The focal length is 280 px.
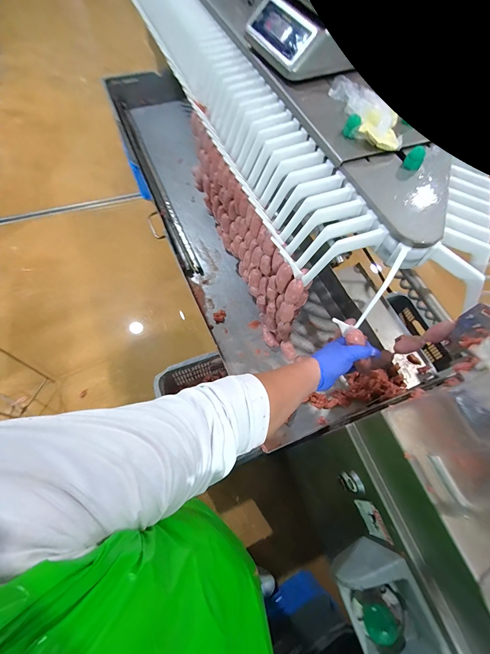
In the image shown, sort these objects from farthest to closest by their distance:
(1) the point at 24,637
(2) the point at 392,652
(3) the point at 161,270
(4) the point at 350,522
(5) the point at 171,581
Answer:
(3) the point at 161,270 → (4) the point at 350,522 → (2) the point at 392,652 → (5) the point at 171,581 → (1) the point at 24,637

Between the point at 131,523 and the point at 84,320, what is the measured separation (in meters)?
1.60

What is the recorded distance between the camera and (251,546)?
1.14 m

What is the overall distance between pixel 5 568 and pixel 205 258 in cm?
91.6

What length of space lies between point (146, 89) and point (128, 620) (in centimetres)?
181.1

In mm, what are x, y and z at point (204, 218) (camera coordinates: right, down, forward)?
(-147, -393, 1055)

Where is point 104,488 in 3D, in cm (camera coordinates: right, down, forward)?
(-9.3, 10.8, 18.4)

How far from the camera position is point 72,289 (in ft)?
5.44

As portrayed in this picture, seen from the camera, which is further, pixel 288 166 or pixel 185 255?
pixel 185 255

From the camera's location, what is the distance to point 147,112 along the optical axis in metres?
1.30

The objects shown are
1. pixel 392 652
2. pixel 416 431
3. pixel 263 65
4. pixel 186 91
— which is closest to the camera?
pixel 416 431

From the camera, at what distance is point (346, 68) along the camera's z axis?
0.70 metres

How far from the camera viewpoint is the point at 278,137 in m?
0.63

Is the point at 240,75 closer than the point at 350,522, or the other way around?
the point at 240,75

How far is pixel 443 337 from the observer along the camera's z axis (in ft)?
1.61

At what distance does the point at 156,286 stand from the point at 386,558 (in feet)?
5.21

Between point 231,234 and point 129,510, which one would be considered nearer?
point 129,510

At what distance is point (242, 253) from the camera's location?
0.79 meters

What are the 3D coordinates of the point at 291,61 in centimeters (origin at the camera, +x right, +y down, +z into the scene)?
(10.5, -59.1, 65.5)

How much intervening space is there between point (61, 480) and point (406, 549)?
508 mm

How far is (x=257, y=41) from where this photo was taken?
2.355 ft

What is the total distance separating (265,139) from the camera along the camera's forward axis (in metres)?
0.64

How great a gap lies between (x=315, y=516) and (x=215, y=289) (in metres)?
0.97
